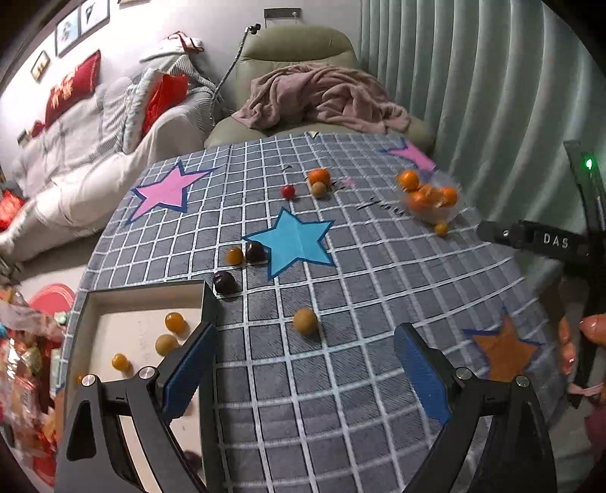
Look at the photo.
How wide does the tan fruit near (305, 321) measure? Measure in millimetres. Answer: 25
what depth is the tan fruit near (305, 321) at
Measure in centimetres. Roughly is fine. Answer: 22
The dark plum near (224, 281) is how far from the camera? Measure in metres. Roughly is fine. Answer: 0.26
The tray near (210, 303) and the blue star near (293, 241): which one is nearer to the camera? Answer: tray
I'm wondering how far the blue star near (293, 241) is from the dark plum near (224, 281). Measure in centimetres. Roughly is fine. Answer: 11
